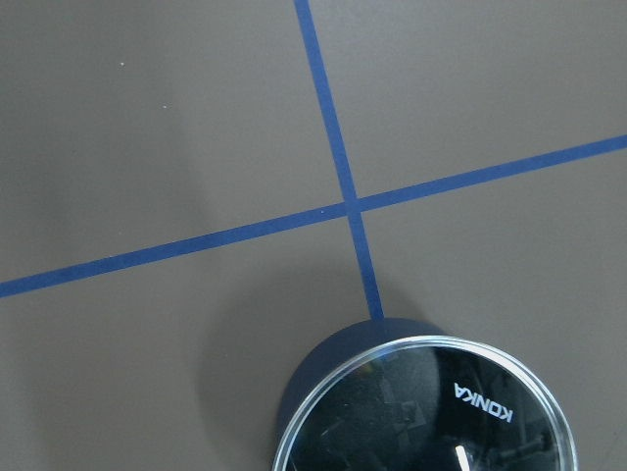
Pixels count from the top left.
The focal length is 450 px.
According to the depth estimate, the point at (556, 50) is 34.7 centimetres from the camera.
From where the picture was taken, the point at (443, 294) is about 34.4 centimetres away.
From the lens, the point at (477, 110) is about 34.2 centimetres away.
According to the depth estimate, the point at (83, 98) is 31.4 centimetres from the camera.
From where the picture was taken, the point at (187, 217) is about 32.3 centimetres away.
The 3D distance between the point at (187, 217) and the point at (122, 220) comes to 4.4 centimetres.
